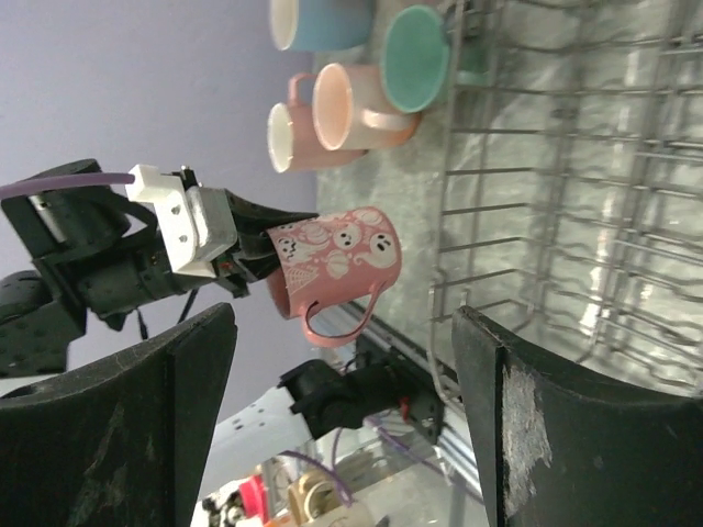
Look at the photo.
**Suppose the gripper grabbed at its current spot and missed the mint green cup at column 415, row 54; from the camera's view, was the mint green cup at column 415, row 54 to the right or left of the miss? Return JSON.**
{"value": "right"}

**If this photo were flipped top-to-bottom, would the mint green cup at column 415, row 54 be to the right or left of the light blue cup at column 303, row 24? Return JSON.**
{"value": "right"}

